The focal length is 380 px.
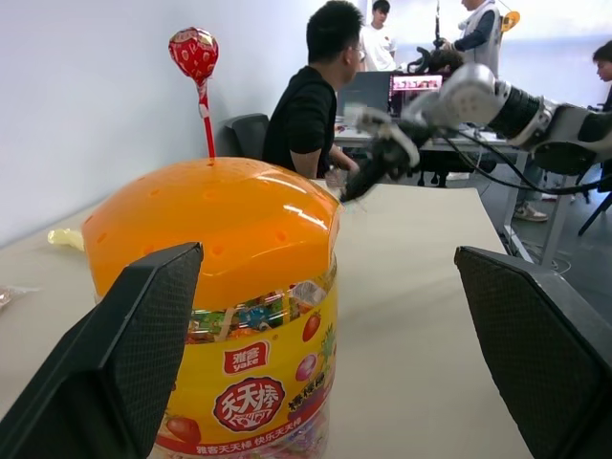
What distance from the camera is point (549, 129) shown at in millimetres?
421

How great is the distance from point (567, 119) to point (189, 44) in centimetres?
40.7

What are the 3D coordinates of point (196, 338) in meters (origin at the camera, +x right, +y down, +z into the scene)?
(-0.044, 0.044, 0.152)

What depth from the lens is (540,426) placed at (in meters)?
0.067

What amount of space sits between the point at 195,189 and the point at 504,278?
0.432 ft

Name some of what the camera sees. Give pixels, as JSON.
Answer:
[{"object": "table", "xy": [402, 277]}]

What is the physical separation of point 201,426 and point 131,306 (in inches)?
5.22

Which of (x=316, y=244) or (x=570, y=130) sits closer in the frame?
(x=316, y=244)

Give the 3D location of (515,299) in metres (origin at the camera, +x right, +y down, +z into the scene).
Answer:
(0.042, 0.014, 0.075)

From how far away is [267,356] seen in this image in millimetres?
165

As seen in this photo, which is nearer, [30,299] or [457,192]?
[30,299]

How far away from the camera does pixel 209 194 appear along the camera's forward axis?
0.167m

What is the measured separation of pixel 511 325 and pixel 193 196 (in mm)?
132

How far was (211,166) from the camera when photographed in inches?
7.67

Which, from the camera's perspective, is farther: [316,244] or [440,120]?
[440,120]

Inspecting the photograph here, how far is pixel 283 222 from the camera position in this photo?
16.3 centimetres

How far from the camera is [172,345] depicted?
7.9 cm

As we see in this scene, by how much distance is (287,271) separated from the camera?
15.9 centimetres
